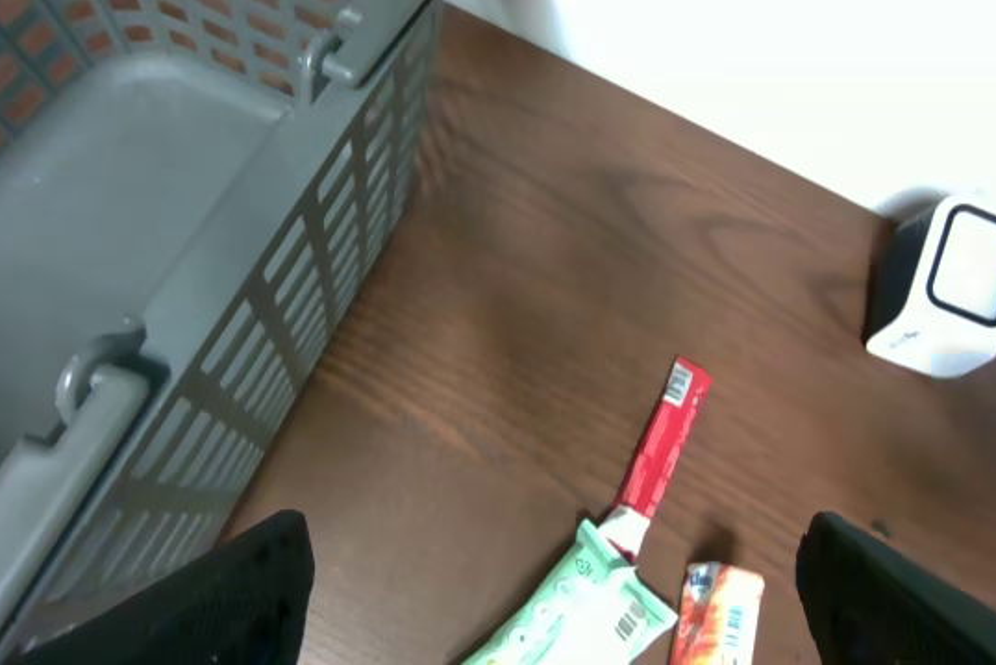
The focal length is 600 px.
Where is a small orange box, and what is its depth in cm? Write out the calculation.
Position in the image: (717, 619)
Edge pixels: (680, 610), (757, 623)
Size in pixels = sqrt((757 - 680)**2 + (623 - 610)**2) = 78 px
Real size ~ 5.1 cm
Distance from the camera = focal length * real size / size in pixels = 600 * 5.1 / 78 = 39.2 cm
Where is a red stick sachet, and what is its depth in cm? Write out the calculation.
Position in the image: (663, 439)
Edge pixels: (616, 546), (697, 365)
Size in pixels = sqrt((697 - 616)**2 + (546 - 365)**2) = 198 px
Real size ~ 14.8 cm
Distance from the camera = focal length * real size / size in pixels = 600 * 14.8 / 198 = 44.8 cm
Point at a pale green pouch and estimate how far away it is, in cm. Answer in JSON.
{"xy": [574, 610], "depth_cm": 36.7}
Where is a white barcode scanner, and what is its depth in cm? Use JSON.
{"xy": [956, 286], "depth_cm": 45.6}
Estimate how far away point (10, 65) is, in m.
0.355
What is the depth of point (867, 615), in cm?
7.6
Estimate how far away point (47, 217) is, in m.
0.385
